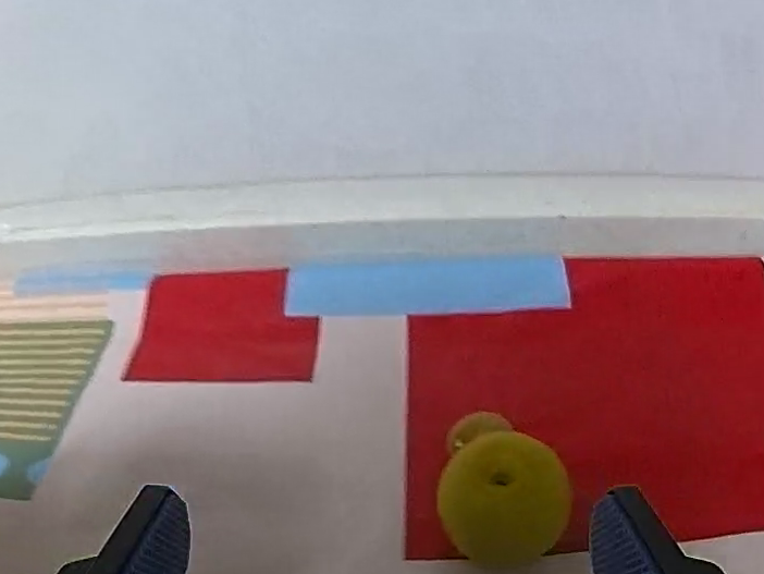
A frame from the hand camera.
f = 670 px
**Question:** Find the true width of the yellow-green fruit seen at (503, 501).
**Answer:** Somewhere near 4.7 cm.

